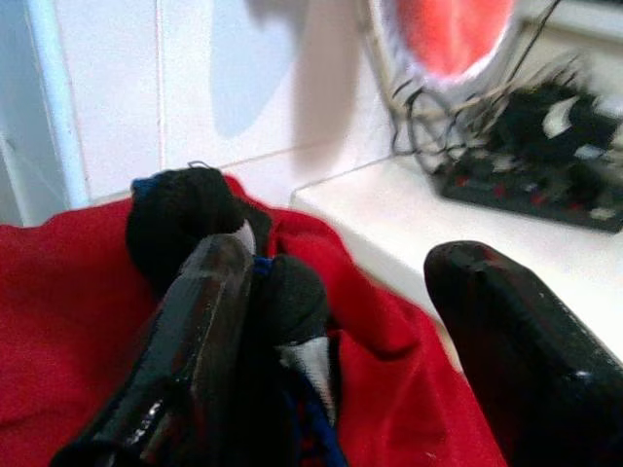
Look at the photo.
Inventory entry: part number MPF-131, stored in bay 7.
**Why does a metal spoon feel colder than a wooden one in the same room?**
Metal conducts heat away from your hand faster than wood does.

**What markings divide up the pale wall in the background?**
Thin straight lines

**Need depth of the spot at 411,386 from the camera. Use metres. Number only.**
0.111

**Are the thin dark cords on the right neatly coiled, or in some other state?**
Loose and tangled

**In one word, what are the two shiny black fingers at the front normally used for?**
Gripping

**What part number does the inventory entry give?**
The part number in the entry is MPF-131.

